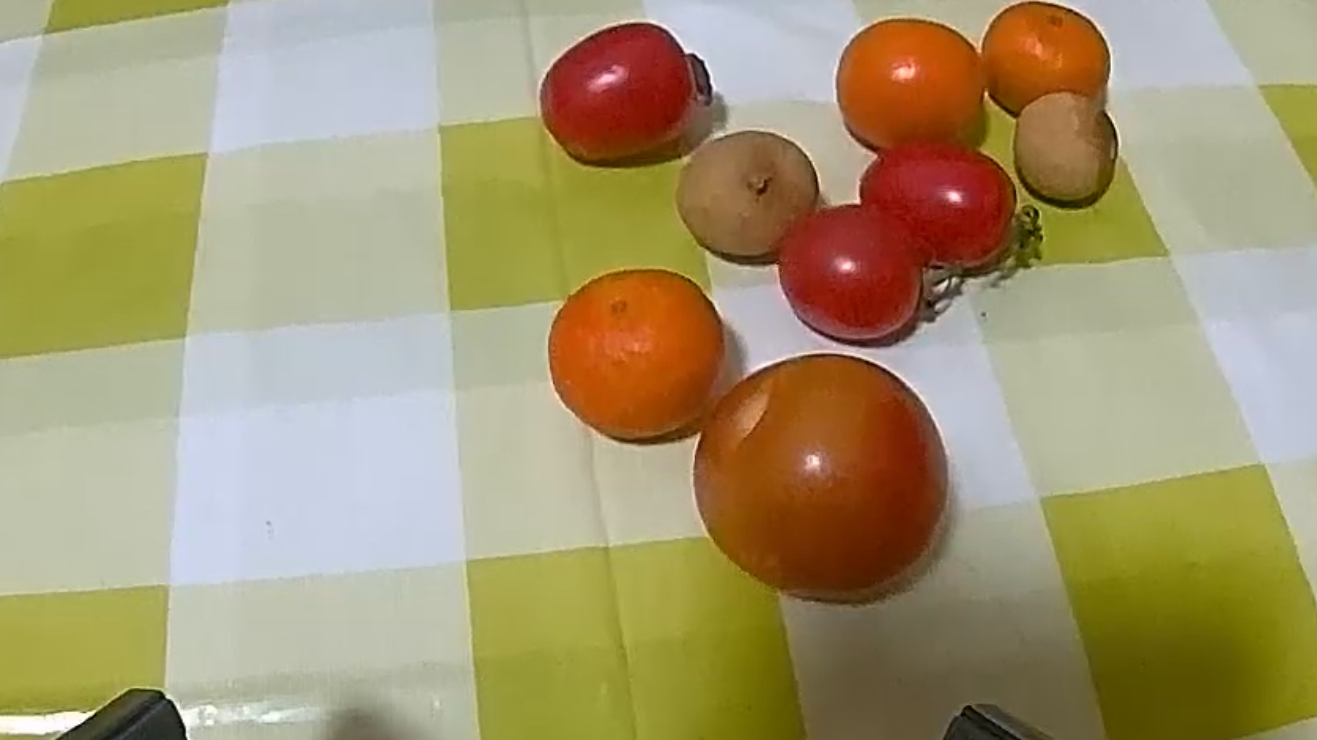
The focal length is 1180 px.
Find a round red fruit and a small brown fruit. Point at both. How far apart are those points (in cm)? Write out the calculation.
Round red fruit: pixel (623, 92), depth: about 25.2 cm
Small brown fruit: pixel (745, 185), depth: about 23.5 cm
Difference in the image plane: about 3.5 cm
Depth difference = 25.2 - 23.5 = 1.7 cm
Total distance = sqrt(difference in the image plane^2 + depth difference^2) = sqrt(3.5^2 + 1.7^2) = 3.9 cm
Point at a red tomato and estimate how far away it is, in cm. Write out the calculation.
Position in the image: (851, 270)
Edge pixels: (779, 273), (922, 273)
Span in the image = 922 - 779 = 143 px
True span: about 3.0 cm
Depth = focal length * true span / span in the image = 1180 * 3.0 / 143 = 24.8 cm
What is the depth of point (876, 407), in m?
0.189
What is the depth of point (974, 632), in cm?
20.9
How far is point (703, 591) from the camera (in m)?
0.214
